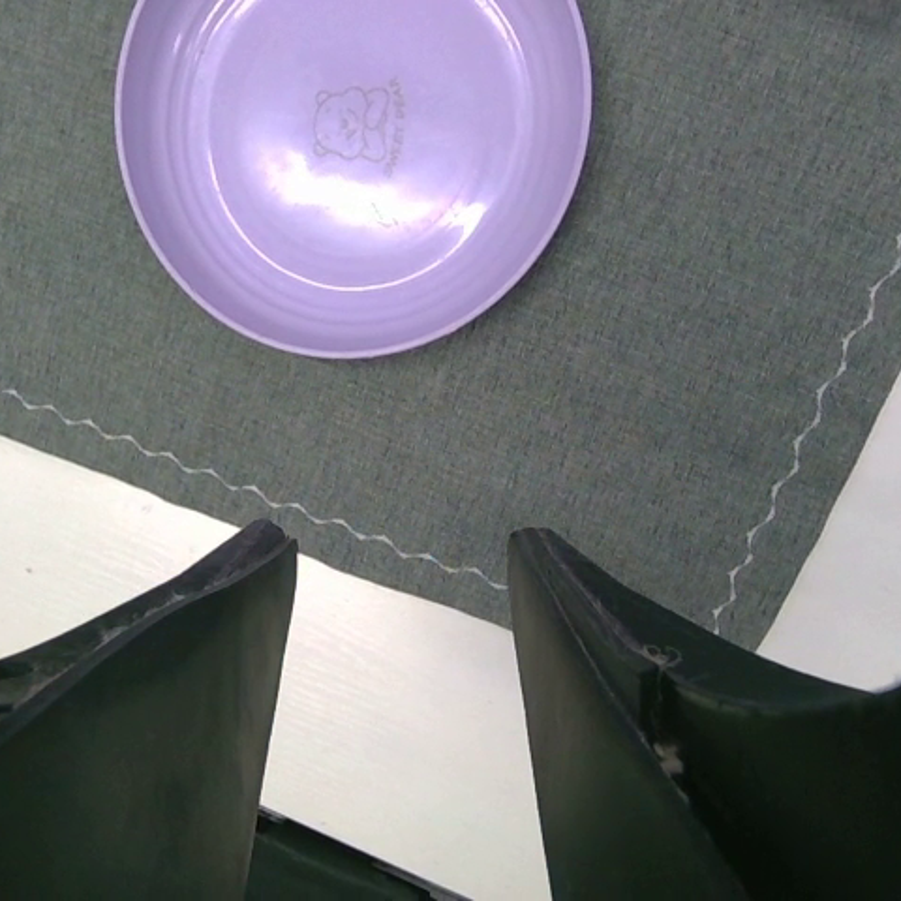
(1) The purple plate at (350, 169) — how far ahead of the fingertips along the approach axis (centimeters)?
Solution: 21.8
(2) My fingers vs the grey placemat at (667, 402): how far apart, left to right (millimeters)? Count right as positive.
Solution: 113
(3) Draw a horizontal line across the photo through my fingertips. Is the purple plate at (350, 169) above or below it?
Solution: above
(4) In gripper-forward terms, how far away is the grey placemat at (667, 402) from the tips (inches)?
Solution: 5.4
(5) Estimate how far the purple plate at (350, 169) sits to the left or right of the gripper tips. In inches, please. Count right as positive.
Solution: -1.0
